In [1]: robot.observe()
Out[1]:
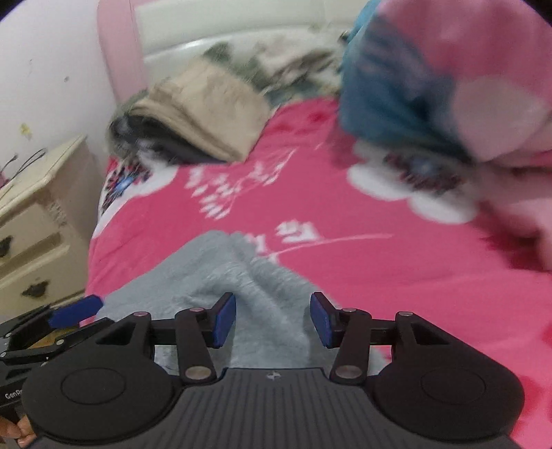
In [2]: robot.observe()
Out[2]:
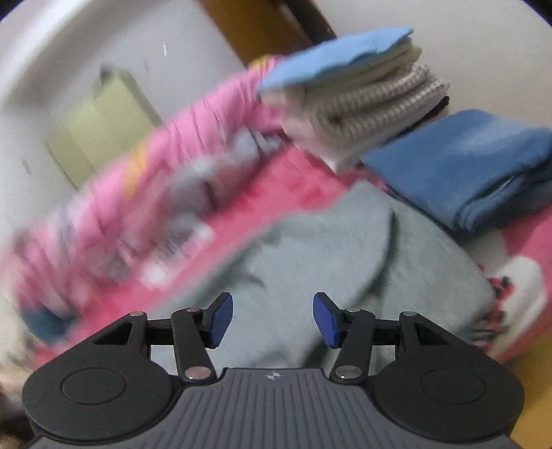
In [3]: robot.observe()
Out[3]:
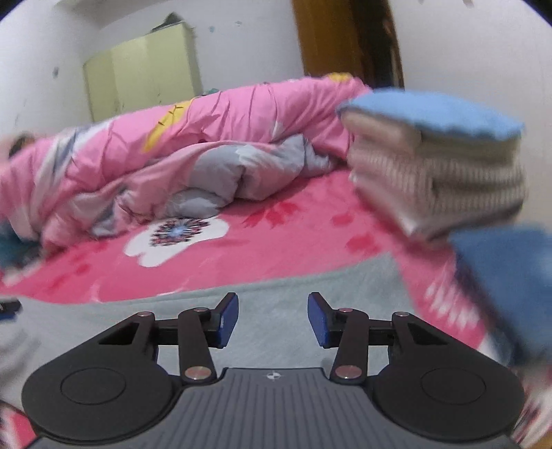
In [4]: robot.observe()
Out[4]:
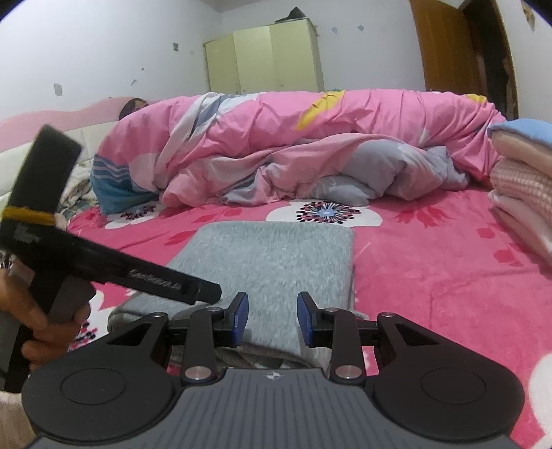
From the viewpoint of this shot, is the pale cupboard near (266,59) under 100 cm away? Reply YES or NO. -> NO
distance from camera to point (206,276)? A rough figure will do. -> 28 cm
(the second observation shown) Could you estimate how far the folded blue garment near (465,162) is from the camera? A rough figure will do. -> 20 cm
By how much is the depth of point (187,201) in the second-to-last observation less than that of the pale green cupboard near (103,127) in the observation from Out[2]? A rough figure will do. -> 128 cm
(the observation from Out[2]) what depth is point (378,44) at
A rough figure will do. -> 28 cm
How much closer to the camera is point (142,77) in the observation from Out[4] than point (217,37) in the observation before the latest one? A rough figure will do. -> 51 cm
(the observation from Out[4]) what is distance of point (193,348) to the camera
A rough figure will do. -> 7 cm
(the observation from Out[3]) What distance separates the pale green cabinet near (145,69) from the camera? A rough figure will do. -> 172 cm
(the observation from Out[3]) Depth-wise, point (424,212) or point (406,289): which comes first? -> Point (406,289)
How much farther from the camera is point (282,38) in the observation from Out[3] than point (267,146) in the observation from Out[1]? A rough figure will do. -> 157 cm
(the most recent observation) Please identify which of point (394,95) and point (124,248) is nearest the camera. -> Point (124,248)
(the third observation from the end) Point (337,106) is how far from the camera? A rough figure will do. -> 31 cm
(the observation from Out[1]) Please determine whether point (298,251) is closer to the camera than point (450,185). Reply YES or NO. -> YES
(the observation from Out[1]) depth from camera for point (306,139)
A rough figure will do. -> 42 cm
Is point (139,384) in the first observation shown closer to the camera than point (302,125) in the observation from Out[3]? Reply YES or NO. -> YES
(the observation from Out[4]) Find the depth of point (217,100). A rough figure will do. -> 62 cm
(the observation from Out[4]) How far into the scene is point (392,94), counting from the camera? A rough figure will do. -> 61 cm
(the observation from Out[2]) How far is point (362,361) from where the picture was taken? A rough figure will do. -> 6 cm
